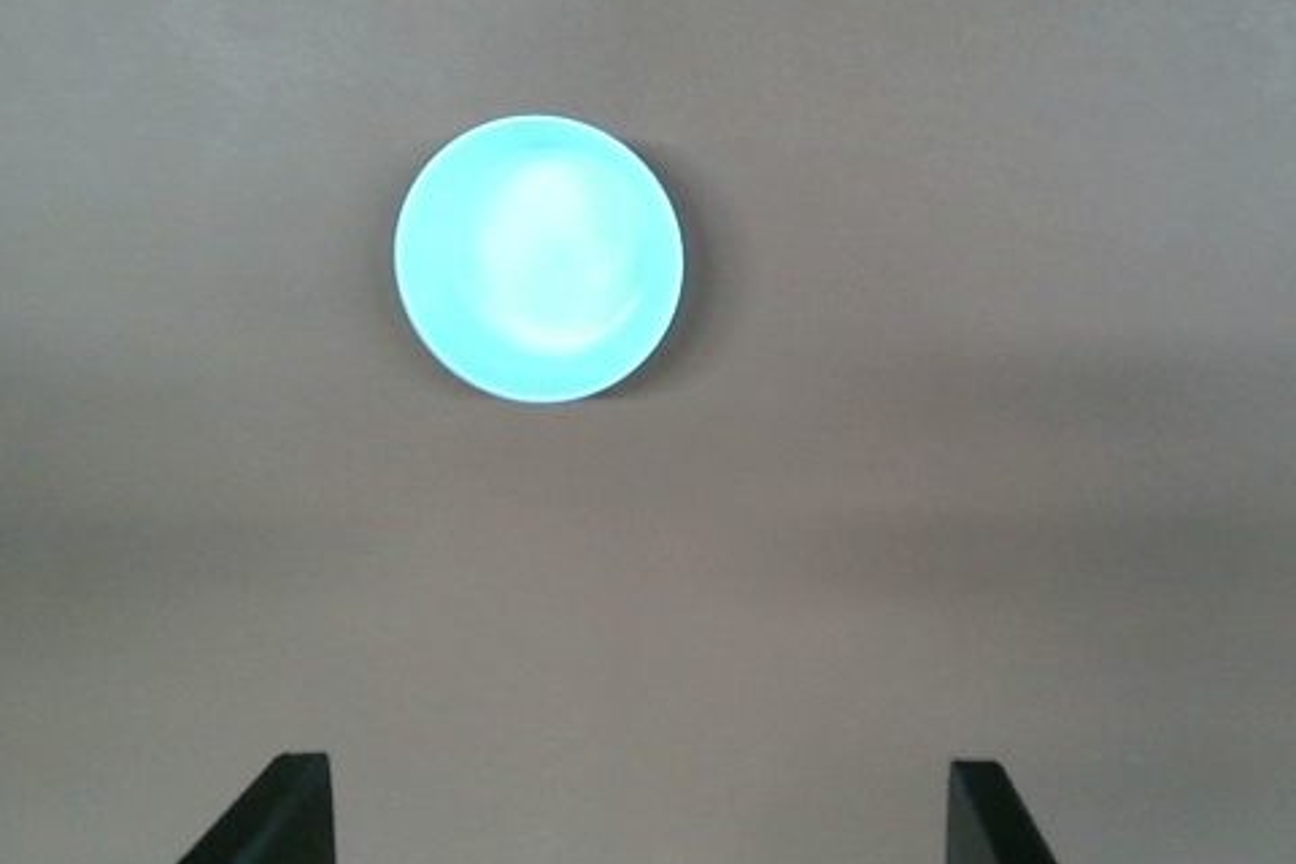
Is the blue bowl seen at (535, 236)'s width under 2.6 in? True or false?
False.
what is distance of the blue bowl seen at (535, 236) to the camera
About 46.9 cm.
